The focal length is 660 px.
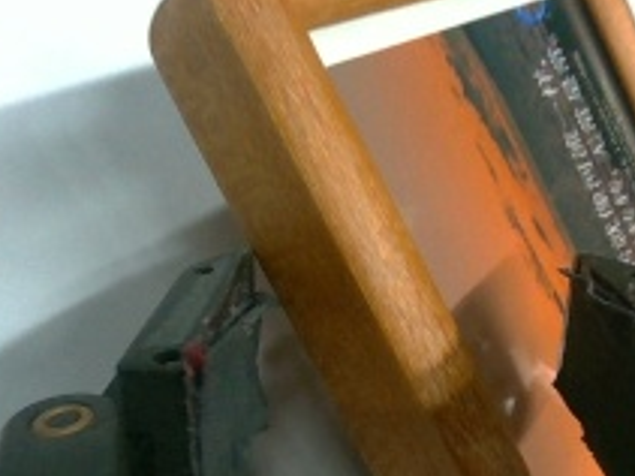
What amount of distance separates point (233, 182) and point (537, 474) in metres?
0.063

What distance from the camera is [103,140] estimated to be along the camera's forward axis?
0.139 metres

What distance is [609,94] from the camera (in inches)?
6.00

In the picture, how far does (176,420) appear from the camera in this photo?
6.9 centimetres

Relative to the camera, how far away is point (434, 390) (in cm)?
8.9

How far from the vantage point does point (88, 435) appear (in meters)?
0.063

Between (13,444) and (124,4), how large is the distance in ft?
0.410

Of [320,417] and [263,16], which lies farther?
[320,417]

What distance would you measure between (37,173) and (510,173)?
0.293 feet

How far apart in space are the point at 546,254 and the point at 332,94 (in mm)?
54

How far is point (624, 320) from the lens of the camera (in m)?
0.079

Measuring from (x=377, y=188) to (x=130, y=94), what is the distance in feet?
0.260

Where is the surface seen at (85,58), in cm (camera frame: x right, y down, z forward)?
(-5.0, -3.9, 14.8)

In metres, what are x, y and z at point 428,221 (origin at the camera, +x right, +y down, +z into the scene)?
(0.018, -0.002, 0.103)

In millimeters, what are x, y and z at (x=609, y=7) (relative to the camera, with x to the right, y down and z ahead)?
(70, -55, 156)

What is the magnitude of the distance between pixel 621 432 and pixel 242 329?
0.165ft

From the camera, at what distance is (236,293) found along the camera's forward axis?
0.283ft

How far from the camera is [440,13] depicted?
12.0 cm

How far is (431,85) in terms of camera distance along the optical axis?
11.3 centimetres

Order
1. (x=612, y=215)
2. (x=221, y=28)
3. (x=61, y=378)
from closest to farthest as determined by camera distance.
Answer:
1. (x=221, y=28)
2. (x=61, y=378)
3. (x=612, y=215)

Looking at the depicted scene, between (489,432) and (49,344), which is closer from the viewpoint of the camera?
(489,432)

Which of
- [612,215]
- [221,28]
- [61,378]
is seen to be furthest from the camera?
[612,215]
